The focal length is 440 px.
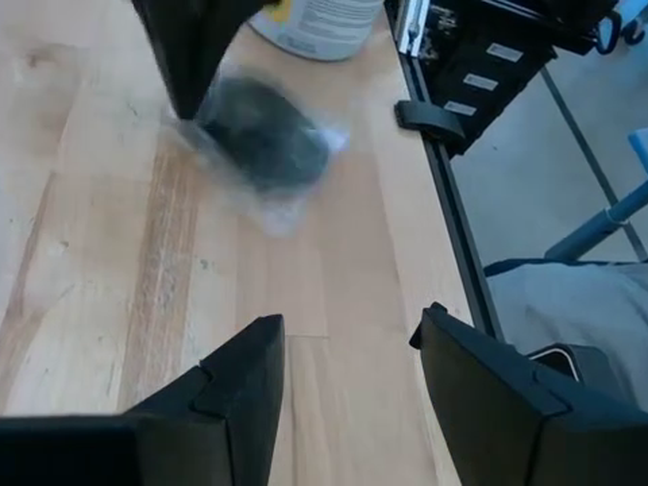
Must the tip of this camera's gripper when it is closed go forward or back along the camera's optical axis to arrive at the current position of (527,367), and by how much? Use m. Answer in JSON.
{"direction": "back", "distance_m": 0.036}

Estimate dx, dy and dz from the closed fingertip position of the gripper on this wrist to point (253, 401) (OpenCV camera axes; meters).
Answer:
(-0.018, 0.006, -0.039)

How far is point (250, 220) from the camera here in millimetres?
238

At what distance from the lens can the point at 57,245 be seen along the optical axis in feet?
0.632

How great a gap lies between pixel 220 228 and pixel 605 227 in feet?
2.645

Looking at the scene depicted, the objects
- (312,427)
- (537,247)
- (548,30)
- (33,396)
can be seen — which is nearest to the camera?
(33,396)

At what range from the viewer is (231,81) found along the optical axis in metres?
0.292

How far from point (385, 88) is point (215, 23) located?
0.181m

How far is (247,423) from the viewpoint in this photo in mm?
68

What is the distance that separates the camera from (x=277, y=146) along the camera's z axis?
0.274 m

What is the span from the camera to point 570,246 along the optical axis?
0.859 meters

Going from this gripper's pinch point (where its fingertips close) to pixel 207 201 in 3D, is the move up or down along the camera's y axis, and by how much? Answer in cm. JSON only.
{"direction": "up", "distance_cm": 4.2}

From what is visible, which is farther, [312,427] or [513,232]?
[513,232]

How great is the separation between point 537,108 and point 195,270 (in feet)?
7.830

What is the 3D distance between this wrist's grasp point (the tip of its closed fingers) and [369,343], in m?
0.118

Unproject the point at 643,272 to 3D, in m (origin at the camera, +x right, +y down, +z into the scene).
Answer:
(0.457, 0.042, 0.634)

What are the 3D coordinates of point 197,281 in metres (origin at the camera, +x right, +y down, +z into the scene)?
(-0.061, 0.019, 0.208)

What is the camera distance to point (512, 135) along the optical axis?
197.7cm

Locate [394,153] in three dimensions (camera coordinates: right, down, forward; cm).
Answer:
(5.0, -6.3, 31.2)

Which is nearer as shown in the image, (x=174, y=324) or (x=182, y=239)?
(x=174, y=324)

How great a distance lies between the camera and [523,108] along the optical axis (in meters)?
2.149

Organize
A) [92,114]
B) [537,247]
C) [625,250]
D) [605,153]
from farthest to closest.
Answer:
[605,153], [625,250], [537,247], [92,114]

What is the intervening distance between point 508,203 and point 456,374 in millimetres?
1758

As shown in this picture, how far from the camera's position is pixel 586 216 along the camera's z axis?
182.9 centimetres

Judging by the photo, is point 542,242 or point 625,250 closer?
point 542,242

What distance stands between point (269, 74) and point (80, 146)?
14.1cm

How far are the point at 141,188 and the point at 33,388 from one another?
0.348ft
